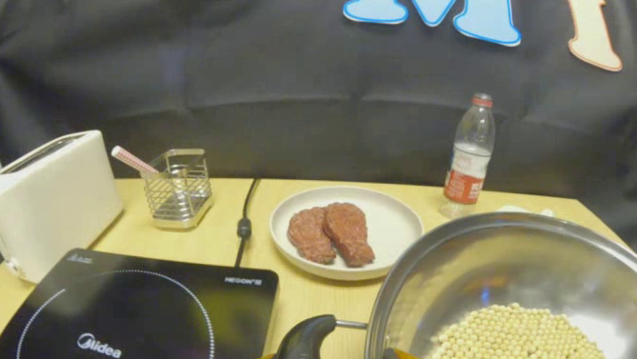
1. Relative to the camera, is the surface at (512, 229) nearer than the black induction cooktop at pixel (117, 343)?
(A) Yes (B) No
(B)
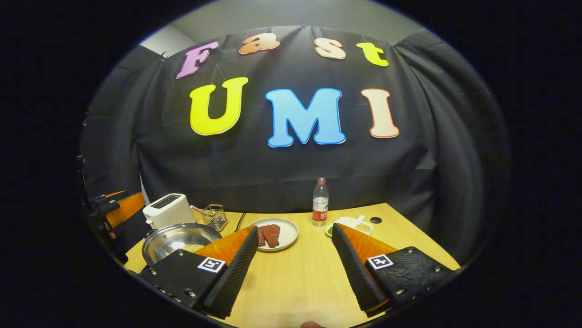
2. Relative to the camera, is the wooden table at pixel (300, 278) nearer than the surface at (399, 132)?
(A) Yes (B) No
(A)
